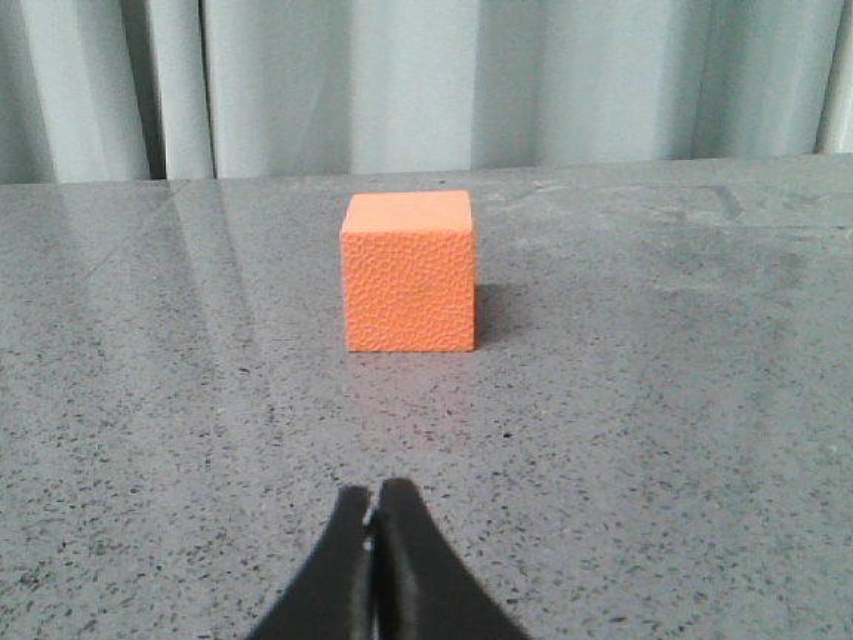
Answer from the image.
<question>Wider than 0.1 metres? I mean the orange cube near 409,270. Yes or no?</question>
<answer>no</answer>
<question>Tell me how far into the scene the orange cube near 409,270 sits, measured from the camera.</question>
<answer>324 millimetres</answer>
